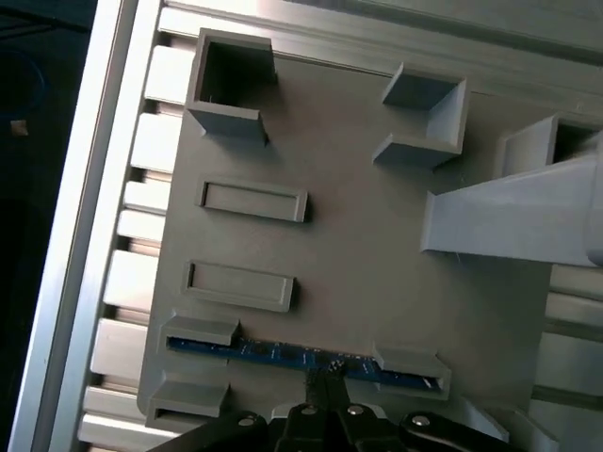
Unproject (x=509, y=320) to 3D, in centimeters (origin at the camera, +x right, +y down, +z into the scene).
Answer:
(11.7, 5.0, 20.8)

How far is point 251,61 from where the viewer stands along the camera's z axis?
183 mm

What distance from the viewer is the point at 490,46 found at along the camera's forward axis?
0.214 metres

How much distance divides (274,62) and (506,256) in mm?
155

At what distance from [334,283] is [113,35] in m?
0.188

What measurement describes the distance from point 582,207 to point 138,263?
20.2cm

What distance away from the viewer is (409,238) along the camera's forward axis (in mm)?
206

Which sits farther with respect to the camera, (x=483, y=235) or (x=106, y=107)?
(x=106, y=107)

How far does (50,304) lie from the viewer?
20.9 cm

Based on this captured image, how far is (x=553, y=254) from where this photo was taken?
0.317 feet

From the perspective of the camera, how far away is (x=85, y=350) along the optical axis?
210mm

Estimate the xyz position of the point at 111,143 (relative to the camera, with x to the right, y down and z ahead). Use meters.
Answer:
(-0.107, -0.050, 0.211)

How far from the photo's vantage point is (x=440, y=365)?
0.615ft

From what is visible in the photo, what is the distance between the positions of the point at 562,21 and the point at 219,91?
20.2cm

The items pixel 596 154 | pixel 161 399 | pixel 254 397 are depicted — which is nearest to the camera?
pixel 596 154

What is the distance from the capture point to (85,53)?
1.039 meters

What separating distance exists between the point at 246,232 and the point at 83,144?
10.6 cm

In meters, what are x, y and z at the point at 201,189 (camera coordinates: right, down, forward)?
(-0.051, -0.021, 0.193)

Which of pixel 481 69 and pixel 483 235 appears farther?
pixel 481 69

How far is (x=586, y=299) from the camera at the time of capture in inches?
8.50

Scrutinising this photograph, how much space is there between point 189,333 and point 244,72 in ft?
0.447

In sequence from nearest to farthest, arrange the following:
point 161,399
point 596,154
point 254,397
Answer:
point 596,154
point 161,399
point 254,397
